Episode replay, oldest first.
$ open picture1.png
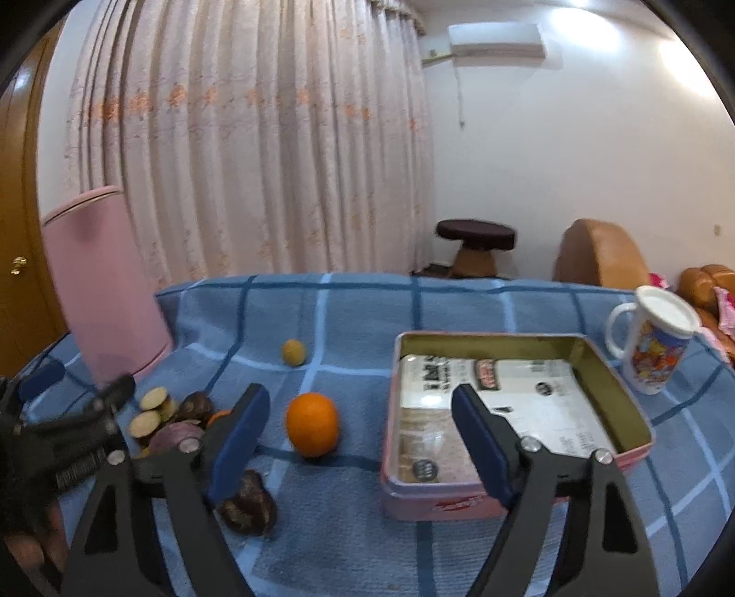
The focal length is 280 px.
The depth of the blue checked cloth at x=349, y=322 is 305 millimetres.
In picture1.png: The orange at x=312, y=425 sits 174 millimetres from the camera.
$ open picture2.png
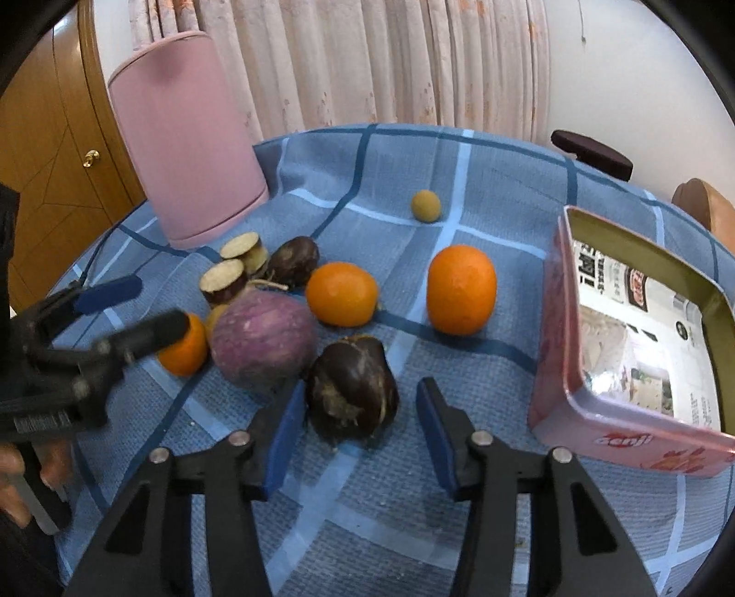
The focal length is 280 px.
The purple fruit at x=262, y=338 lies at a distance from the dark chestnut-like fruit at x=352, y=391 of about 41 millimetres.
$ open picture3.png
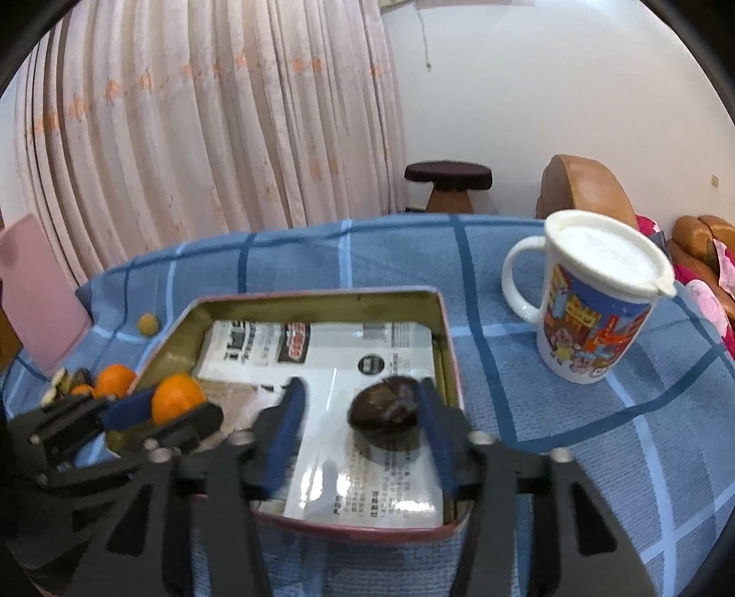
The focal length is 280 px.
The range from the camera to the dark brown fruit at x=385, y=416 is 133 millimetres.
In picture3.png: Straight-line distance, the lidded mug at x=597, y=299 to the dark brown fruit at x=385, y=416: 131 millimetres.
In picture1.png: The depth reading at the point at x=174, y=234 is 853 millimetres.
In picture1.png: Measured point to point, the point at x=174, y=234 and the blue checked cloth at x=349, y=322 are 922 millimetres apart.
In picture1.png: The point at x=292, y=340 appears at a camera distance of 291 millimetres.
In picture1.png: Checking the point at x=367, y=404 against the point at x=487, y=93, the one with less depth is the point at x=367, y=404.
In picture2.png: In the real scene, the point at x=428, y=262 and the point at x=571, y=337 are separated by 112 millimetres, point to point.
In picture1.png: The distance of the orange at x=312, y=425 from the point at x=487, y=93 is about 2653 millimetres.
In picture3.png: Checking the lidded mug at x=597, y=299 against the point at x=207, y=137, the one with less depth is the lidded mug at x=597, y=299.
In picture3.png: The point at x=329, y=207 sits 1682 millimetres from the camera.
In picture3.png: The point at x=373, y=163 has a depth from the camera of 1894 millimetres.
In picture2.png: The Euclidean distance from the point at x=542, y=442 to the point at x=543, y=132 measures 2486 millimetres.
